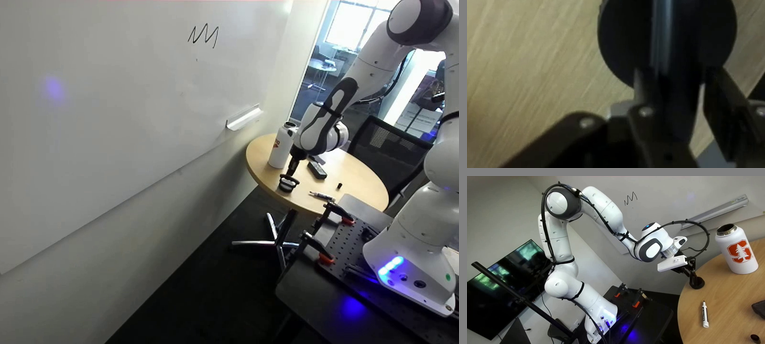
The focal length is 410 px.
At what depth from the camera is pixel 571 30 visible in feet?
0.755

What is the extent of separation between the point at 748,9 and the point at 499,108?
160 mm

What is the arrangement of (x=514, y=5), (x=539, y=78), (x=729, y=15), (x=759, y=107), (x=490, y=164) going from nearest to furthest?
1. (x=759, y=107)
2. (x=729, y=15)
3. (x=514, y=5)
4. (x=539, y=78)
5. (x=490, y=164)

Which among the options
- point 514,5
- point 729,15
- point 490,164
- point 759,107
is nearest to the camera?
point 759,107

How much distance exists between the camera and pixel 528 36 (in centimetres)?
23.4

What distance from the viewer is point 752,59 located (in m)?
0.230

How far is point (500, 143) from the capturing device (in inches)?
10.63

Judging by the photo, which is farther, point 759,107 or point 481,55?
point 481,55

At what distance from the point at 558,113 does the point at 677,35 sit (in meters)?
0.123

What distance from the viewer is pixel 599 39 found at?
0.647 ft

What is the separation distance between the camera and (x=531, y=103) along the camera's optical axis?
0.255m

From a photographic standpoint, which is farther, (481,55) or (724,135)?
(481,55)

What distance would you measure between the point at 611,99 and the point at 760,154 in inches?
5.76

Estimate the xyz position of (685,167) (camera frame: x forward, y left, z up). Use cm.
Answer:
(9.6, -1.6, -1.9)

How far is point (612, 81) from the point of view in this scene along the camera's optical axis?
244 mm

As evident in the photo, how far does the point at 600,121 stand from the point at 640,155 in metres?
0.023

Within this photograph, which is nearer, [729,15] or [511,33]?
[729,15]

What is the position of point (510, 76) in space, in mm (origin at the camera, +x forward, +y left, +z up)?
(247, 64, 5)

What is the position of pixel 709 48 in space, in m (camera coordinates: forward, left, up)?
(0.197, -0.045, 0.017)

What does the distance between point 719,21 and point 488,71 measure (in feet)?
0.456

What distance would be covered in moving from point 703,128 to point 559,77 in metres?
0.093

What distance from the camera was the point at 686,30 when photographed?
6.09 inches

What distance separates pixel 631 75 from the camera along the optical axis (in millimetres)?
202
